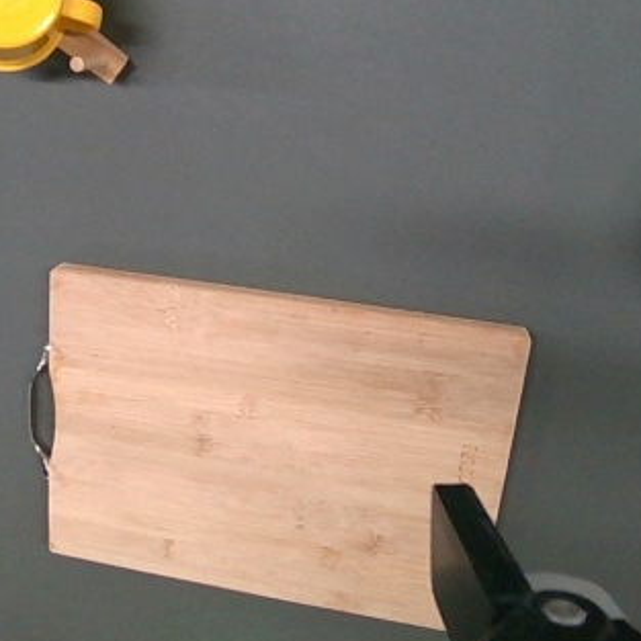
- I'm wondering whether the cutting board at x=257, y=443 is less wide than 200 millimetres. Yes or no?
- no
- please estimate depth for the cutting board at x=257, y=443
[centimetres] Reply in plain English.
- The cutting board at x=257, y=443 is at a depth of 56.6 centimetres.
